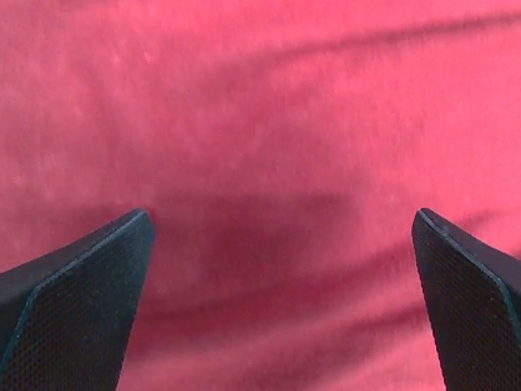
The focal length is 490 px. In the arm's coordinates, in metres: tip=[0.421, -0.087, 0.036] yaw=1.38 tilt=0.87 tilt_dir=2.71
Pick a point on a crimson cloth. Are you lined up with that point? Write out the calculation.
Crimson cloth: at (281, 54)
Going straight down, the gripper lands at: (268, 213)
Error right in the picture ~ 0.004 m
Error up in the picture ~ 0.053 m
Picture right, in the arm's axes = (cos(yaw), sin(yaw)) = (cos(1.38), sin(1.38)) = (0.190, 0.982)
Picture up, in the arm's axes = (-sin(yaw), cos(yaw)) = (-0.982, 0.190)
Move = error right * picture right + error up * picture up = 0.004 * (0.190, 0.982) + 0.053 * (-0.982, 0.190) = (-0.051, 0.014) m
Goal = tip + move = (0.421, -0.087) + (-0.051, 0.014) = (0.370, -0.073) m
Distance to move = sqrt((-0.051)**2 + 0.014**2) = 0.053 m
Lined up (within 0.02 m)? 0.053 >= 0.02, so no
